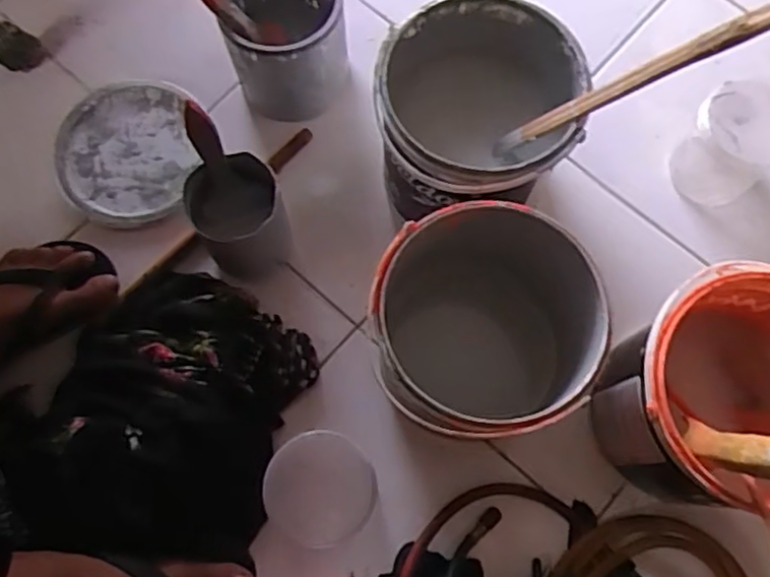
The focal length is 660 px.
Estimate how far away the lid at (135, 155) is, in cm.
73.8
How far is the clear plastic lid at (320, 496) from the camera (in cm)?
52.9
